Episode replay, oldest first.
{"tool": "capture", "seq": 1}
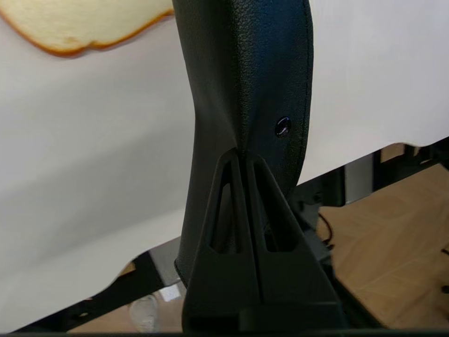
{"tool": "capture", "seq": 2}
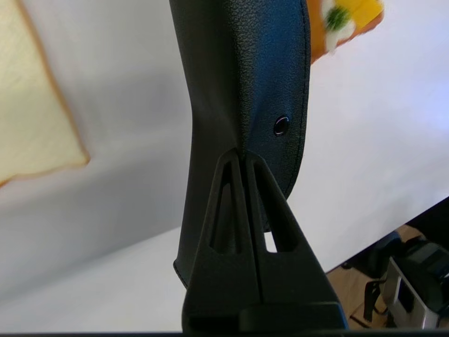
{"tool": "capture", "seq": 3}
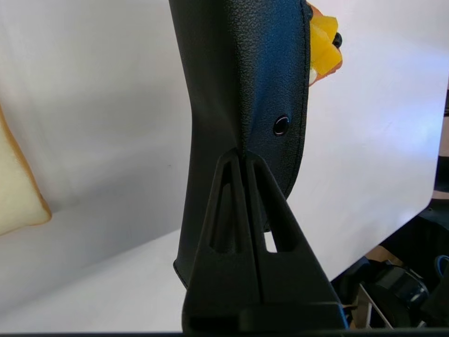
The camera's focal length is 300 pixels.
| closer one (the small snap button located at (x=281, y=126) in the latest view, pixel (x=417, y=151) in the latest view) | the small snap button located at (x=281, y=126) in the latest view |
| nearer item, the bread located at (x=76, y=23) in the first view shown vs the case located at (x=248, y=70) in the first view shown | the case |
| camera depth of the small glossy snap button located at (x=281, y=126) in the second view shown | 5.0 in |
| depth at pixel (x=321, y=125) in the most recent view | 13.0 in |
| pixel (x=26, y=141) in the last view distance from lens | 6.6 in |
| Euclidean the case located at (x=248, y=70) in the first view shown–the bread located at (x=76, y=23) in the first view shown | 5.7 in |
